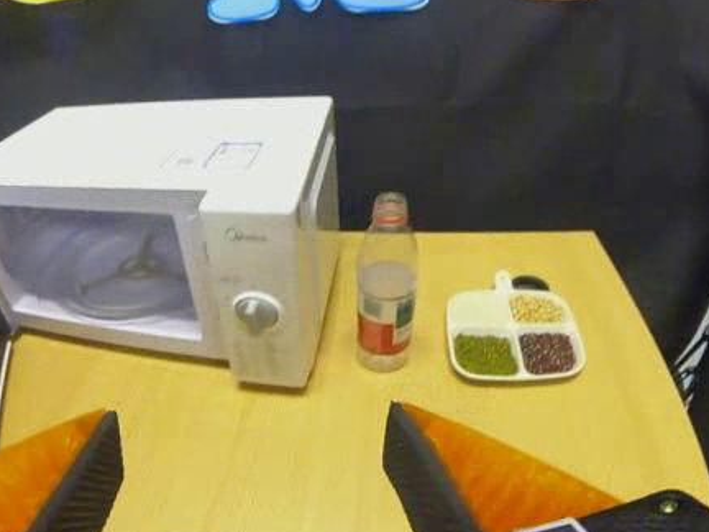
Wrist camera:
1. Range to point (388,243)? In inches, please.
18.2
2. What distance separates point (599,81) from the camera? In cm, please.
72.2
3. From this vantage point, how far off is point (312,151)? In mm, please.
475
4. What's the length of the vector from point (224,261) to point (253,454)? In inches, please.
8.3
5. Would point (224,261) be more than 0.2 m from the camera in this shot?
Yes.
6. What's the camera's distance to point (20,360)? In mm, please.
530
